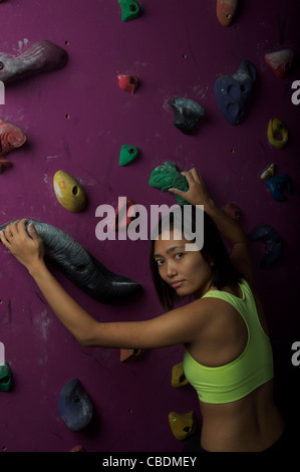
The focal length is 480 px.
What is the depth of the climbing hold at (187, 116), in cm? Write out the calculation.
Endpoints: (187, 98), (187, 134)
True span ≈ 11.1 cm
Span in the image = 134 - 98 = 36 px
Depth = focal length · true span / span in the image = 480 · 11.1 / 36 = 148.0 cm
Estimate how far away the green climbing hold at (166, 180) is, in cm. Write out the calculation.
Endpoints: (149, 179), (188, 203)
True span ≈ 13.6 cm
Span in the image = √((188 - 149)² + (203 - 179)²) = 46 px
Depth = focal length · true span / span in the image = 480 · 13.6 / 46 = 141.9 cm
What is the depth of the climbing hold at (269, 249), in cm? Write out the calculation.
Endpoints: (260, 225), (275, 264)
True span ≈ 15.0 cm
Span in the image = √((275 - 260)² + (264 - 225)²) = 42 px
Depth = focal length · true span / span in the image = 480 · 15.0 / 42 = 171.4 cm
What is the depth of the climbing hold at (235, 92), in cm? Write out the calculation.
Endpoints: (249, 61), (228, 123)
True span ≈ 21.1 cm
Span in the image = √((249 - 228)² + (123 - 61)²) = 65 px
Depth = focal length · true span / span in the image = 480 · 21.1 / 65 = 155.8 cm
